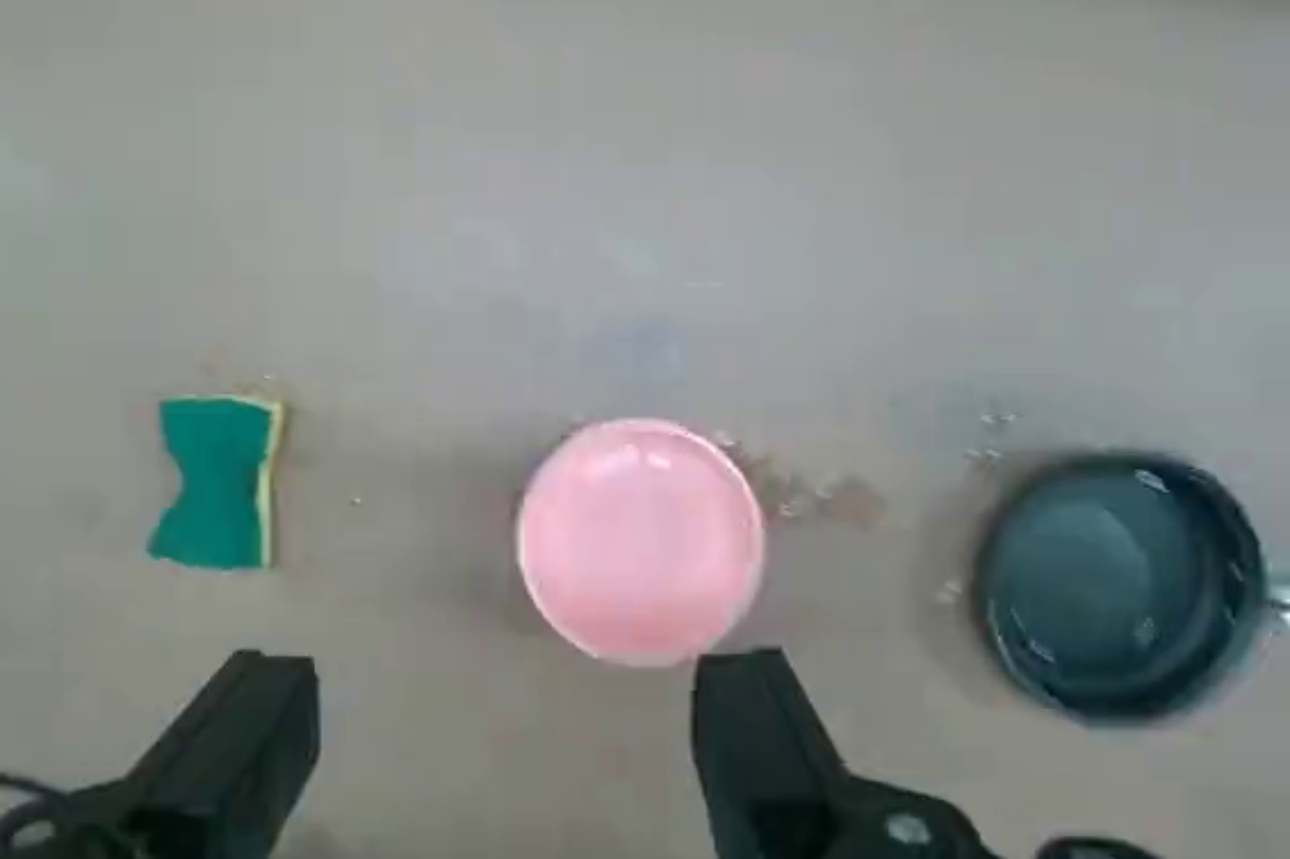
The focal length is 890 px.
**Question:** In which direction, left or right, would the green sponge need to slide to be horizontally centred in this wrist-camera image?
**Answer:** right

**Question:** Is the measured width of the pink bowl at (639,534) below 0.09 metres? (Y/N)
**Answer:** N

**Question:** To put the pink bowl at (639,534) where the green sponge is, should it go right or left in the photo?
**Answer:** left

